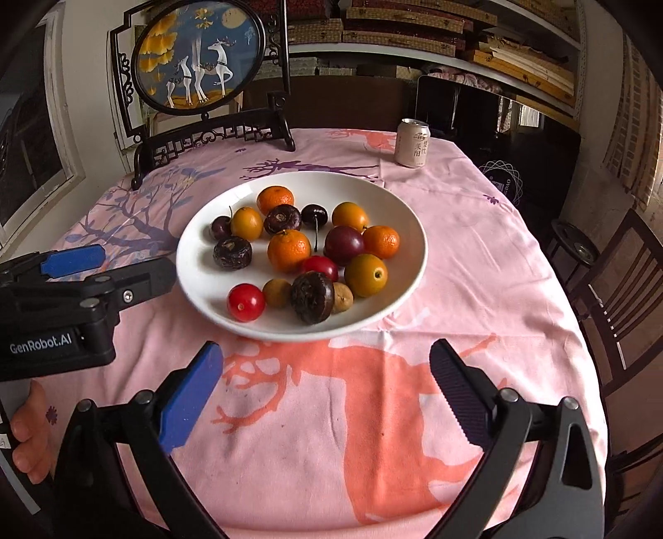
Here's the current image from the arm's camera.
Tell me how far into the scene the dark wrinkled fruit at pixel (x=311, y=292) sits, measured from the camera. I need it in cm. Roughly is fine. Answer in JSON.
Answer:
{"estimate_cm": 18}
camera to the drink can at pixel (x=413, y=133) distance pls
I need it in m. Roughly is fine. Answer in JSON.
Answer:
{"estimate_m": 0.40}
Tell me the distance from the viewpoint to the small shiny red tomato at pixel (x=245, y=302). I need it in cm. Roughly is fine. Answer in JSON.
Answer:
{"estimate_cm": 19}
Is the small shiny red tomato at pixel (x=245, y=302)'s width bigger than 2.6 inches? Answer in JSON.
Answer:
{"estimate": false}
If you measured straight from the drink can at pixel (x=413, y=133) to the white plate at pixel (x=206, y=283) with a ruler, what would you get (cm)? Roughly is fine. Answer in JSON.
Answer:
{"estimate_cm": 42}
